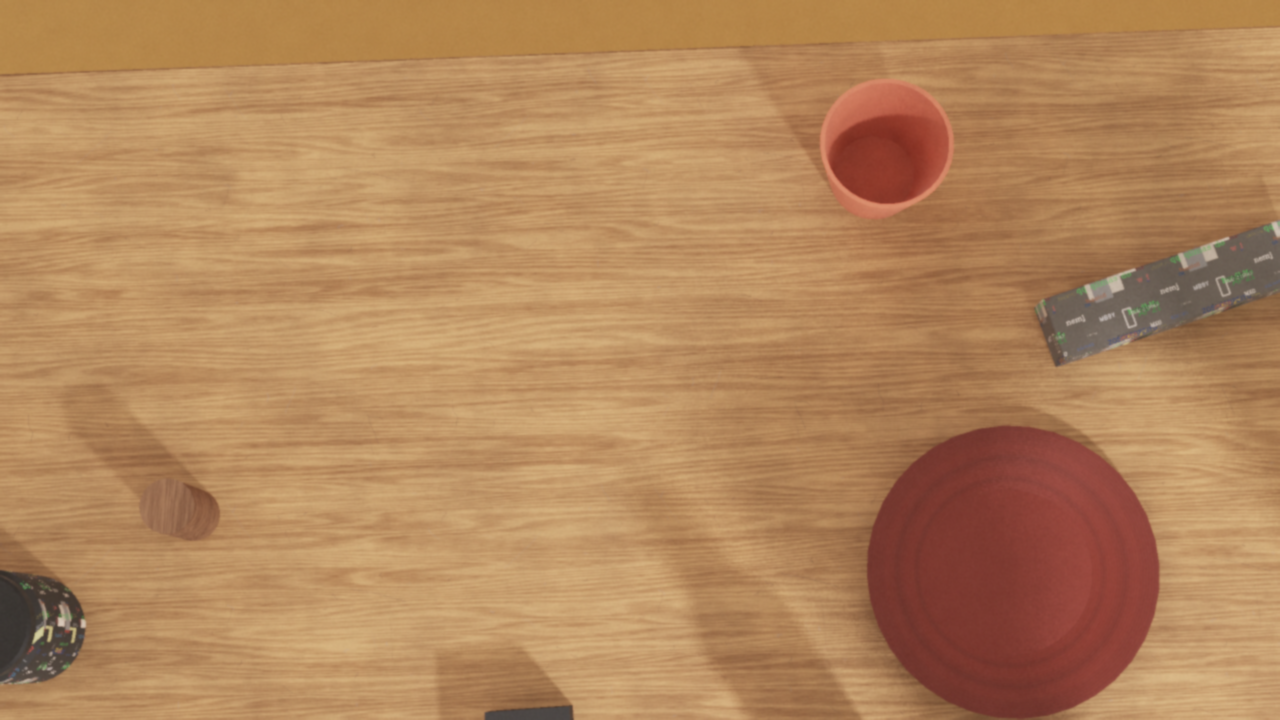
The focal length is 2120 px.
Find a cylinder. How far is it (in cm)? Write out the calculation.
Position in the image: (179, 510)
Edges: (171, 535), (188, 485)
Apparent size = √((188 - 171)² + (535 - 485)²) = 53 px
Physical size ≈ 3.5 cm
Distance from the camera = focal length × physical size / apparent size = 2120 × 3.5 / 53 = 140.0 cm
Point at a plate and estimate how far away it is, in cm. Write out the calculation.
Position in the image: (1013, 572)
Edges: (876, 517), (1149, 626)
Apparent size = √((1149 - 876)² + (626 - 517)²) = 294 px
Physical size ≈ 20.0 cm
Distance from the camera = focal length × physical size / apparent size = 2120 × 20.0 / 294 = 144.2 cm
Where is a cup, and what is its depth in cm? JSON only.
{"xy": [885, 147], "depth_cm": 151.6}
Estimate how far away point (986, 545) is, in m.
1.47
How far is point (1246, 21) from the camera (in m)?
2.26
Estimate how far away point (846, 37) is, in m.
2.26
